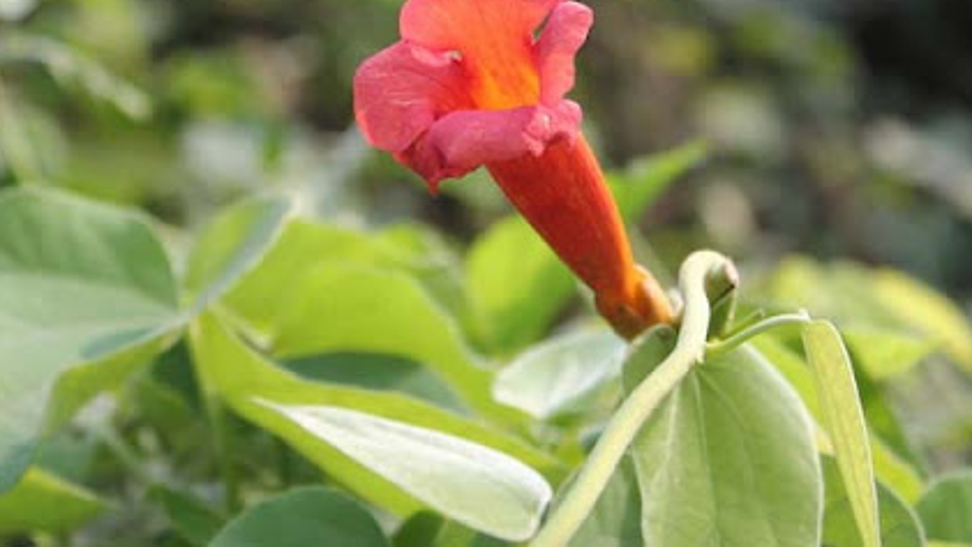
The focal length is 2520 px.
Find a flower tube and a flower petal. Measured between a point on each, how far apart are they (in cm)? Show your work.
Flower tube: at (509, 111), depth ≈ 40.6 cm
Flower petal: at (488, 139), depth ≈ 40.0 cm
Offset across the image ≈ 0.6 cm
Depth offset = 40.6 − 40.0 = 0.6 cm
Total distance = √(offset across the image² + depth offset²) = √(0.6² + 0.6²) = 0.8 cm
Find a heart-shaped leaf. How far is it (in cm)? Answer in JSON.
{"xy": [5, 340], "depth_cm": 44.9}
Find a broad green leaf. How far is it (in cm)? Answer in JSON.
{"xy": [287, 386], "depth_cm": 43.1}
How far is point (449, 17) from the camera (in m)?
0.415
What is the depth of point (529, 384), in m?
0.441
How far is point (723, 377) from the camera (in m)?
0.398
